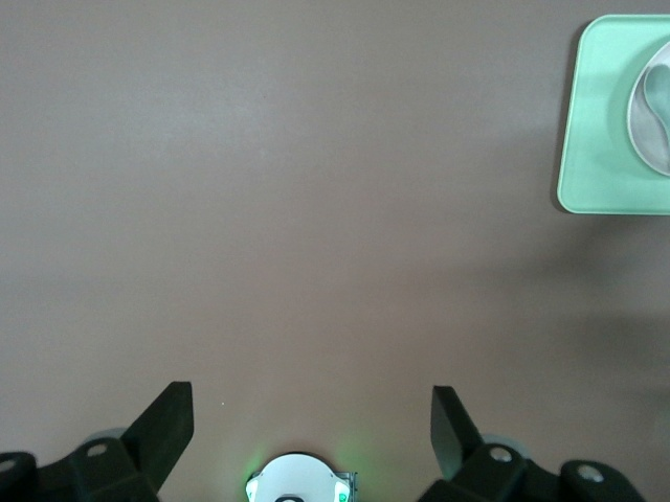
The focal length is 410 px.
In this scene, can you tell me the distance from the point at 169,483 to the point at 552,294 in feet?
2.451

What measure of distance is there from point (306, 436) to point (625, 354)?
54.9cm

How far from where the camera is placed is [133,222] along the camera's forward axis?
62.8 centimetres

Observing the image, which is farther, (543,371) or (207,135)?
(543,371)

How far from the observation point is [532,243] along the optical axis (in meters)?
0.619

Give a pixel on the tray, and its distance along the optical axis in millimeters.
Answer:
[597,157], 586 millimeters

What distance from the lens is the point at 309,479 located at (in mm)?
692

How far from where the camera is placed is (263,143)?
0.596 metres

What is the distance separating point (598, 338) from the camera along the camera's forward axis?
2.134 feet

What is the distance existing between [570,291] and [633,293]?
10.0cm

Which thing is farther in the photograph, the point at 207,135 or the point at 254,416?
the point at 254,416

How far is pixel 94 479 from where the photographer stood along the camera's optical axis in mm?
93

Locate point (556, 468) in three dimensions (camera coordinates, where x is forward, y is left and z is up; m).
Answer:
(0.705, -0.382, -0.373)

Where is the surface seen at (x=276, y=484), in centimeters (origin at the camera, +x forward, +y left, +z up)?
(68.8, 10.5, -39.2)

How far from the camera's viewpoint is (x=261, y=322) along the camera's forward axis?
2.165 ft

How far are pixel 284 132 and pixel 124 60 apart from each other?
249 mm

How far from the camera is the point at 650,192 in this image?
59.6cm

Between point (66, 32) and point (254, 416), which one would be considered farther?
point (254, 416)
